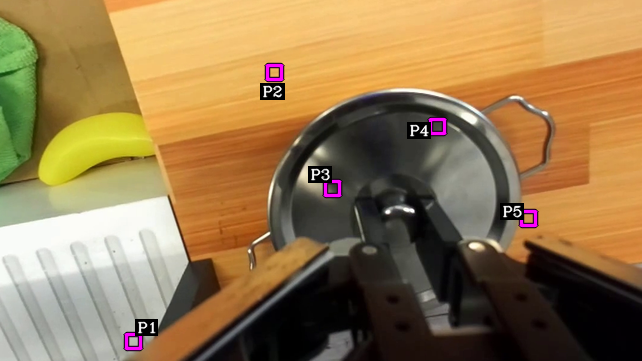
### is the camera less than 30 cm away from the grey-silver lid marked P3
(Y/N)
Y.

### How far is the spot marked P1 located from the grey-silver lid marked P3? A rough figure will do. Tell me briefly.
approx 17 cm

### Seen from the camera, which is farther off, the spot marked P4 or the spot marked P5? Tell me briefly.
The spot marked P5, it's more distant.

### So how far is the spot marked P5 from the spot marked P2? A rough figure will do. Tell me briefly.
Straight line: 14 cm.

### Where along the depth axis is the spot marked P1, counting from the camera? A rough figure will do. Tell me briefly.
Around 26 cm.

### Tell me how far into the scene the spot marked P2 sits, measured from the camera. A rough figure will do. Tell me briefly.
I'd say 20 cm.

